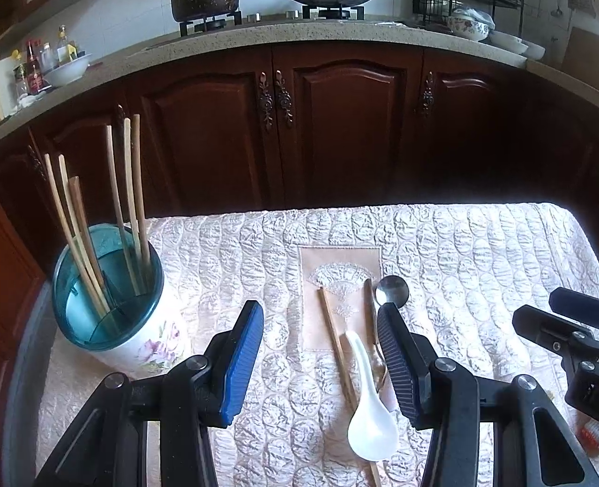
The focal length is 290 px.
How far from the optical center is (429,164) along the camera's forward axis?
2.759ft

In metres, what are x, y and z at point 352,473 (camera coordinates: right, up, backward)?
(0.043, -0.204, -0.192)

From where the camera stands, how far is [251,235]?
0.358 meters

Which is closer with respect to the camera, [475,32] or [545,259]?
[545,259]

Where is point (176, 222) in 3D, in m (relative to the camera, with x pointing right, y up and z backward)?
(-0.170, 0.028, -0.371)

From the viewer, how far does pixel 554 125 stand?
0.553 meters

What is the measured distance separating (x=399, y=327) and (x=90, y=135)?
90.9 cm

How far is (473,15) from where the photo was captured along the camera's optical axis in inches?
27.75

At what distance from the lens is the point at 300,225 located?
1.176ft

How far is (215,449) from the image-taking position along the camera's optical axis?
212 mm

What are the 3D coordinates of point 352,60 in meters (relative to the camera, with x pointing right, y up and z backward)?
(0.126, 0.462, -0.613)

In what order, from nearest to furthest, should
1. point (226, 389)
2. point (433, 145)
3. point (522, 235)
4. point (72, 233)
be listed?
point (226, 389) < point (72, 233) < point (522, 235) < point (433, 145)

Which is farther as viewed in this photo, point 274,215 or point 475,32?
point 475,32

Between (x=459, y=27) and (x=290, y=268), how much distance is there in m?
0.988

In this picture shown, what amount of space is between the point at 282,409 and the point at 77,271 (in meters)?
0.245

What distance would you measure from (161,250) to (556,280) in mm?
564

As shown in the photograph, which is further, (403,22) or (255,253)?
(403,22)

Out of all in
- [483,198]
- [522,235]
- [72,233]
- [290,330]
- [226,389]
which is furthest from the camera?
[483,198]

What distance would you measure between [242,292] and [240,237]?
6.9 centimetres

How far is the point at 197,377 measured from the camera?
7.4 cm

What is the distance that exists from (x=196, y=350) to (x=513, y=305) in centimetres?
39.6

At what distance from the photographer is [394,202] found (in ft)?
3.079

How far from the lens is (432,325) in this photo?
0.978 ft
